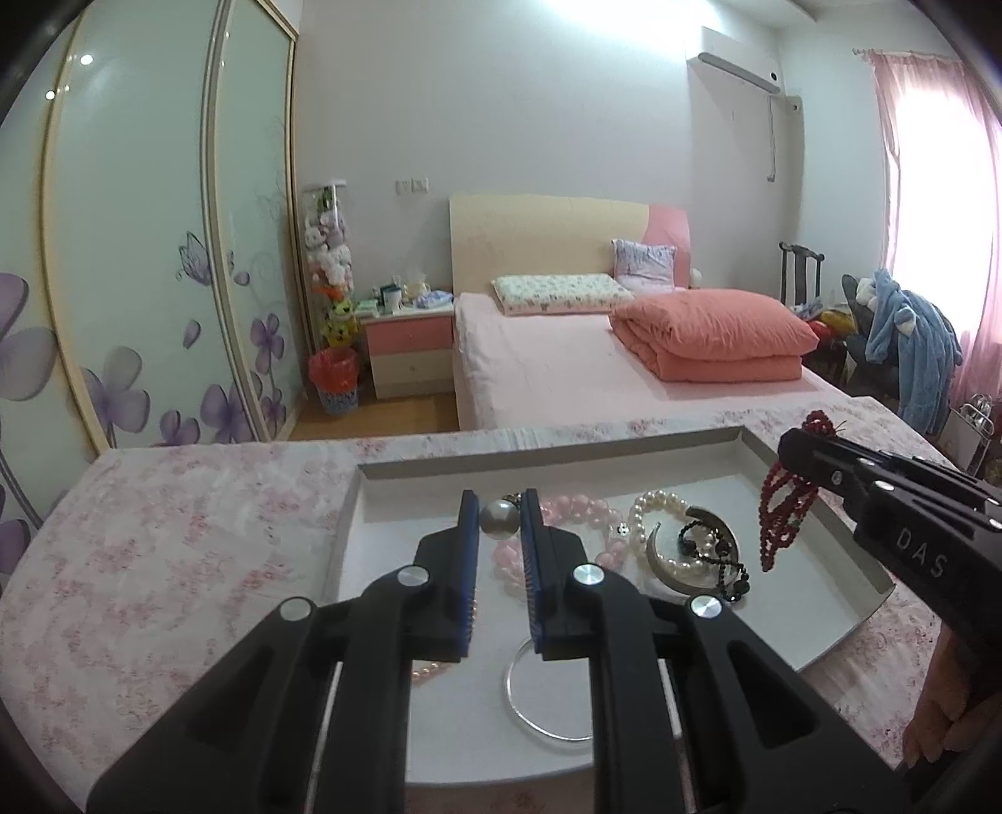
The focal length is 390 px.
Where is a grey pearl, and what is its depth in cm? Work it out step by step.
Location: (499, 518)
Opposite edges: (499, 499), (499, 540)
Apparent size = 540 − 499 = 41 px
True size ≈ 1.4 cm
Distance from the camera = focal length × true size ÷ apparent size = 390 × 1.4 ÷ 41 = 13.3 cm
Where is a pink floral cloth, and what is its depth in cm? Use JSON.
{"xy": [200, 530], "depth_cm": 22.6}
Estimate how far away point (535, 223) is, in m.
1.927
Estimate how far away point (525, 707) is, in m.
0.139
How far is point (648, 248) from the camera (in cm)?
197.1
